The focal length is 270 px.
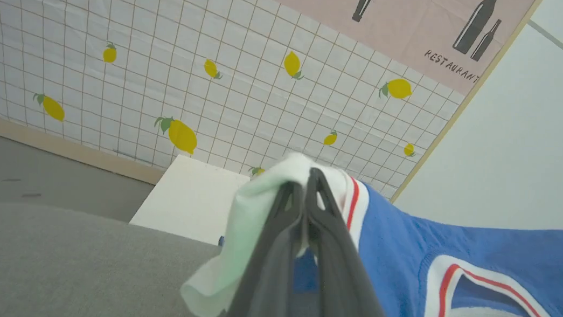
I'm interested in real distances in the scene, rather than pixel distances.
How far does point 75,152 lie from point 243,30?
600 mm

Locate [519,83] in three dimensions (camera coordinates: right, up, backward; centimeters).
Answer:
(83.6, 26.4, -85.3)

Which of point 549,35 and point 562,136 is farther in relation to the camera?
point 562,136

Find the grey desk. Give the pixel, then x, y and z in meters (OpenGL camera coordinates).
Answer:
(57, 276), at (-0.190, -0.100, -0.222)

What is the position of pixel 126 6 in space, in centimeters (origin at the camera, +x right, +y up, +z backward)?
(-33.7, 33.2, -57.2)

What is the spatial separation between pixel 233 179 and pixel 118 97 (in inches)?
14.28

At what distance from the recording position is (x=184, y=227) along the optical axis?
0.576 meters

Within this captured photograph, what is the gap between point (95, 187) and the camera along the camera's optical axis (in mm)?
739

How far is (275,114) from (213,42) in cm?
22.5

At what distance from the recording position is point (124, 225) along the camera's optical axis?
0.304 meters

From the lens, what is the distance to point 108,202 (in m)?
0.719

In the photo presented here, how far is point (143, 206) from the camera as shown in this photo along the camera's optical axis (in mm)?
585

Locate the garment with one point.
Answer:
(488,260)

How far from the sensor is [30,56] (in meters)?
0.624

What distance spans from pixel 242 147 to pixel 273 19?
13.38 inches

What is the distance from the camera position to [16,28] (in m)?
0.591

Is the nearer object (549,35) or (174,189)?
(174,189)

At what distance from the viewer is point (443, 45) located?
60.9 cm

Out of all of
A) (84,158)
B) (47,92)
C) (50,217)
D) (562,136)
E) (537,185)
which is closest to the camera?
(50,217)
